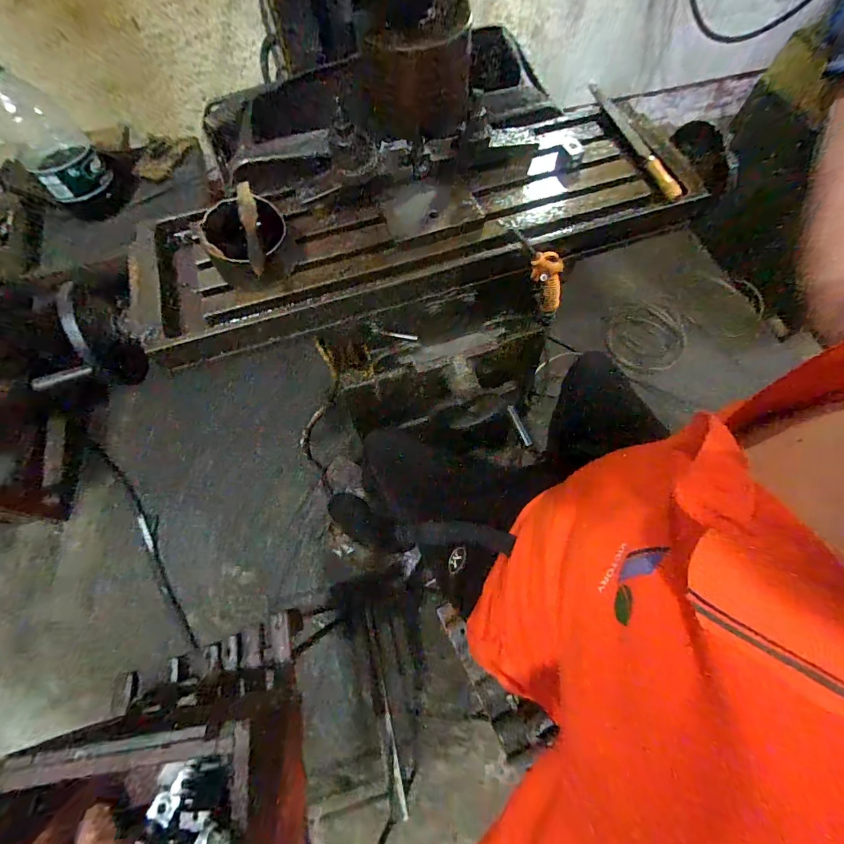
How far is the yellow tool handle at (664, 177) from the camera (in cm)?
57.3
